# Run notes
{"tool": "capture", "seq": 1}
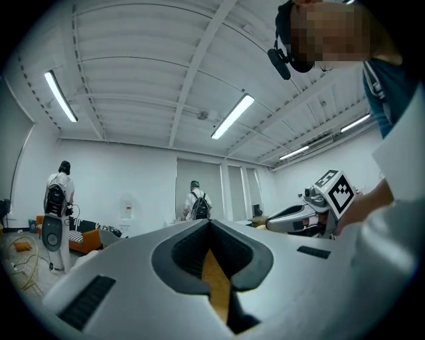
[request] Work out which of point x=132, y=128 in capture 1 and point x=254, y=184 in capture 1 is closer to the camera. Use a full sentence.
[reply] Comparing point x=132, y=128 in capture 1 with point x=254, y=184 in capture 1, the nearer to the camera is point x=132, y=128 in capture 1.
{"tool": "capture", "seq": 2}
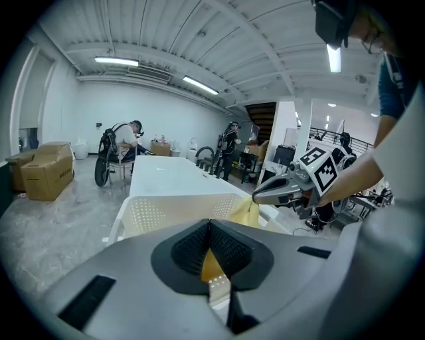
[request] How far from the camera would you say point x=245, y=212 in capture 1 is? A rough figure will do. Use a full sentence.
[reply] Point x=245, y=212 in capture 1 sits 3.8 meters from the camera.
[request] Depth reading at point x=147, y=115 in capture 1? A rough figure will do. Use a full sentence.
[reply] The distance between the lens and point x=147, y=115 in capture 1 is 1.8 meters.
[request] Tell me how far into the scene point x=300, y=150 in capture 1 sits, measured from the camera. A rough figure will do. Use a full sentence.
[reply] Measured from the camera, point x=300, y=150 in capture 1 is 3.0 meters away.
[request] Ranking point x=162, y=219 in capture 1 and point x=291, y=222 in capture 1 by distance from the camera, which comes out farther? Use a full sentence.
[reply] From the camera's viewpoint, the farther of point x=162, y=219 in capture 1 and point x=291, y=222 in capture 1 is point x=162, y=219 in capture 1.
